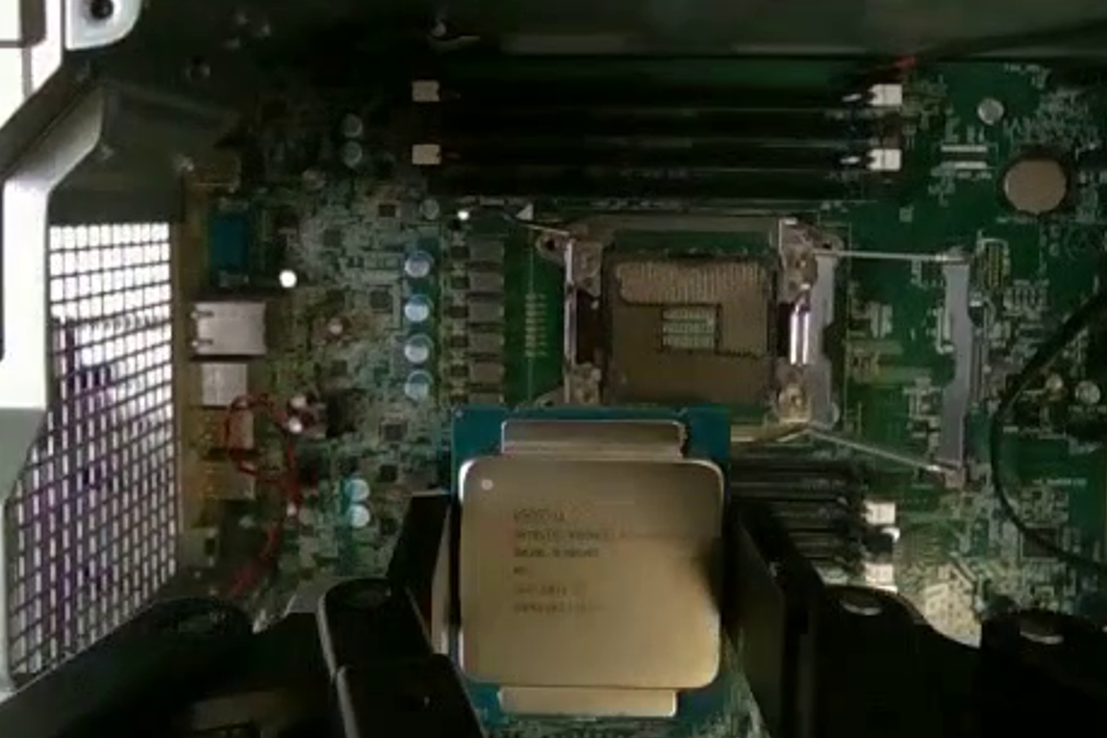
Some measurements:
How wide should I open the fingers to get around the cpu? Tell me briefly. 3.9 centimeters
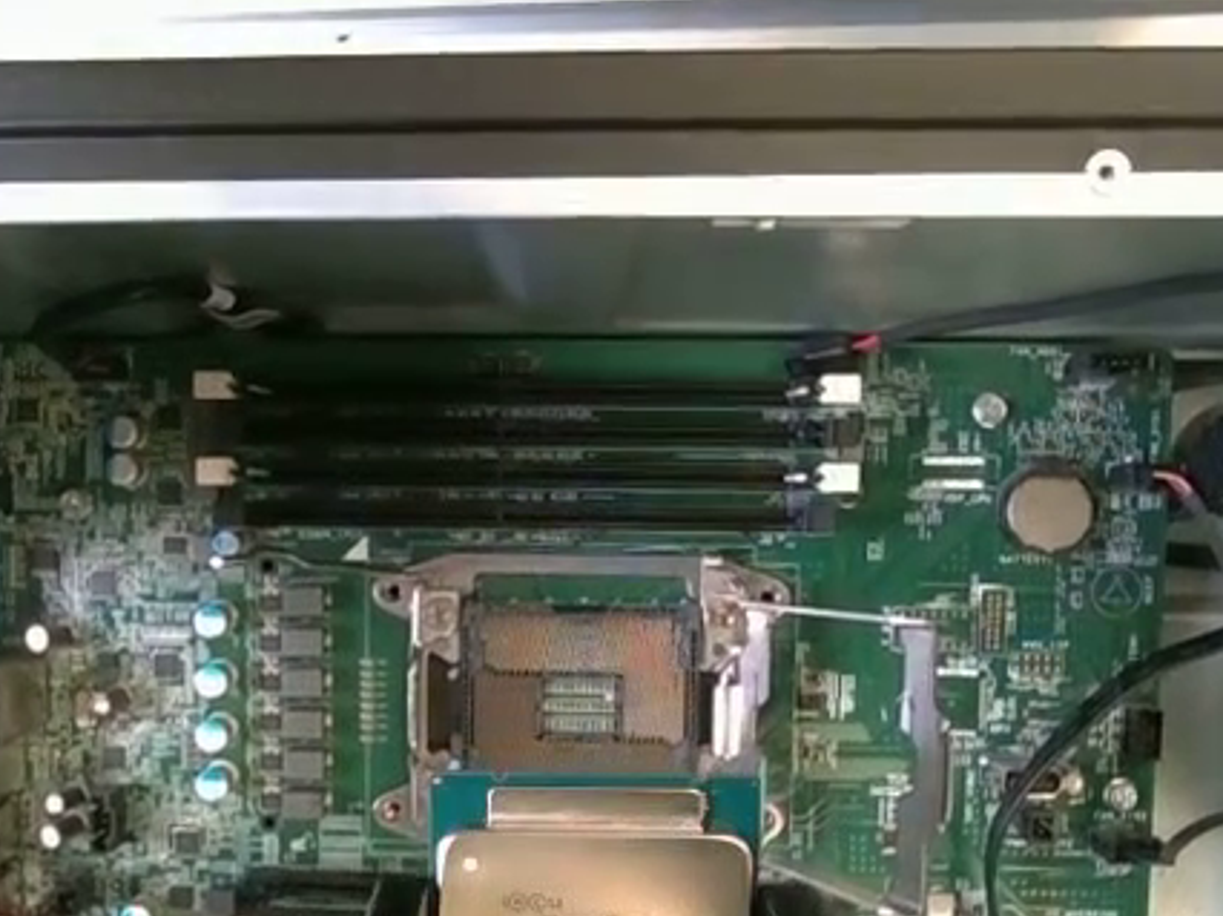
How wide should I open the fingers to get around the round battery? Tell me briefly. 2.3 centimeters
